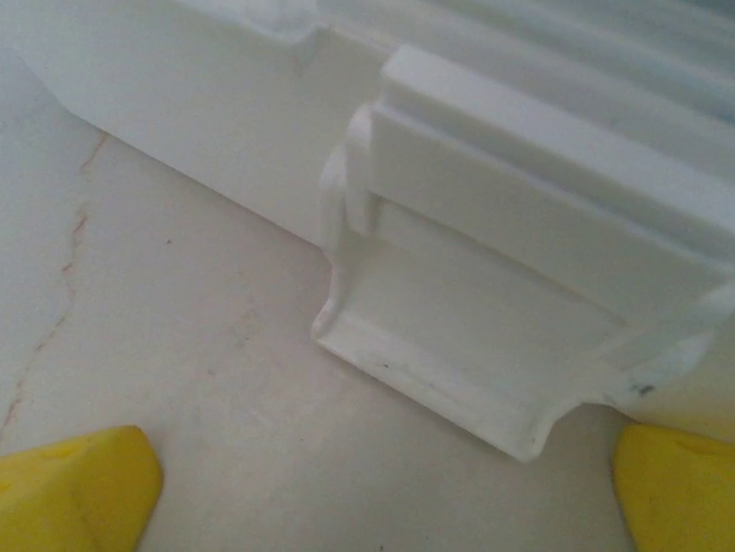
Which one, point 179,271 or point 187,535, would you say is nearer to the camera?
point 187,535

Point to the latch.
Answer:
[523,312]

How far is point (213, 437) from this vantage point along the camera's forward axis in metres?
0.095

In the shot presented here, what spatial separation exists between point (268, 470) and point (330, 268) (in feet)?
0.147

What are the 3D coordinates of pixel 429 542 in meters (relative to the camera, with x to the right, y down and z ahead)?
(0.012, 0.050, 0.088)

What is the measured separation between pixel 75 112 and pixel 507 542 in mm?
141

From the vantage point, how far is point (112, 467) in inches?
3.32

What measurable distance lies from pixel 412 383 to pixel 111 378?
0.064 meters

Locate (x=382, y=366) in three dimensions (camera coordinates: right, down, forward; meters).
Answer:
(0.003, 0.018, 0.094)

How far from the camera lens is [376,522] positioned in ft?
0.293

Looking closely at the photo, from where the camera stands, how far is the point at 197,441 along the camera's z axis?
9.5 centimetres

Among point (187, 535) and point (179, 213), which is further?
point (179, 213)

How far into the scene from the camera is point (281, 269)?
108 mm

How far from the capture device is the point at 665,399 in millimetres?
88

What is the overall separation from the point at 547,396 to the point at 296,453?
1.95 inches

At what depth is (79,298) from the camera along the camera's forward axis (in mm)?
106

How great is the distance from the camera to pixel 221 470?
0.093 metres
